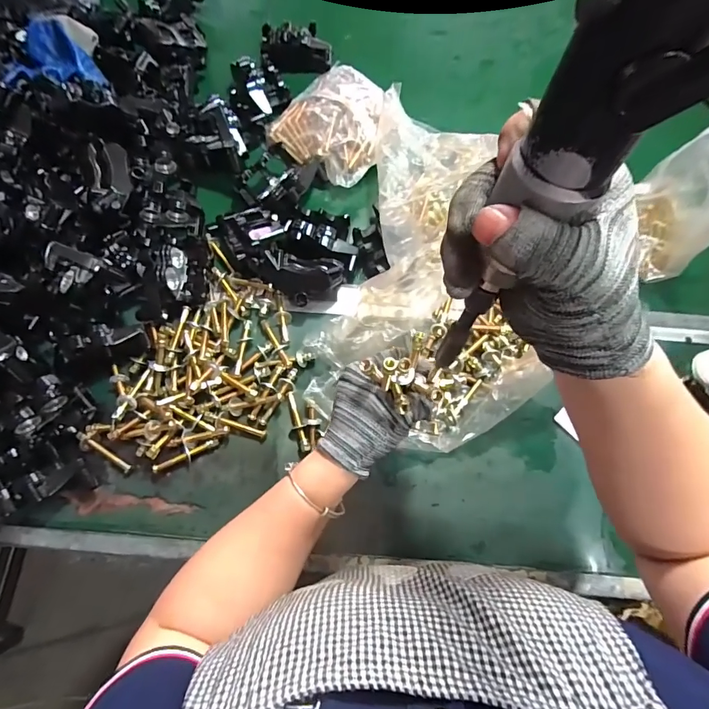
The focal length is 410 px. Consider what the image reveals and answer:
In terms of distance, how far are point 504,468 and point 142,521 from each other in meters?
0.398

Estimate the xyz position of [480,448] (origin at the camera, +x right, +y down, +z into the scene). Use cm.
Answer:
(14.3, 10.6, 46.4)

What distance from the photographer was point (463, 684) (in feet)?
0.636

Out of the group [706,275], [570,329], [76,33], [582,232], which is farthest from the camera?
[706,275]

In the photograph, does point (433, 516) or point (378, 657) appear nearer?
point (378, 657)

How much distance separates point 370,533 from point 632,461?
0.271 metres

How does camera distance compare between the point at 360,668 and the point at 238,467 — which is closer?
the point at 360,668

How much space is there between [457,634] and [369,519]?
0.221 metres

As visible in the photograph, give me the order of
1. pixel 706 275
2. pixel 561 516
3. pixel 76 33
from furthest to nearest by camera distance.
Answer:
pixel 706 275 > pixel 76 33 > pixel 561 516

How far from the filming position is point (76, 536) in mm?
430

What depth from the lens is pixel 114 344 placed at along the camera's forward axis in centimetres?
45.5

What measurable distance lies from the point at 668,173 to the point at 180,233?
0.612 m

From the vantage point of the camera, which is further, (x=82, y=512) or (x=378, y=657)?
(x=82, y=512)

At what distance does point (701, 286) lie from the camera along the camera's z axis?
0.595m

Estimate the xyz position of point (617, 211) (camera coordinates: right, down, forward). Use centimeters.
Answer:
(11.0, -6.0, 17.2)

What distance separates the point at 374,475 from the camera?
45.0cm

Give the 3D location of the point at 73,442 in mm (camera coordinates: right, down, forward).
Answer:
(-307, 96, 449)

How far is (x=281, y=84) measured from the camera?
0.599 meters

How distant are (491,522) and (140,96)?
69.4 cm

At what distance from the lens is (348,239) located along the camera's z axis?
54.0 centimetres

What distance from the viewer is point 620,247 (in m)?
0.172

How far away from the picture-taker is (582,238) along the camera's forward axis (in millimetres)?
162

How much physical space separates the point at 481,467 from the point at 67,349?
46.9 cm
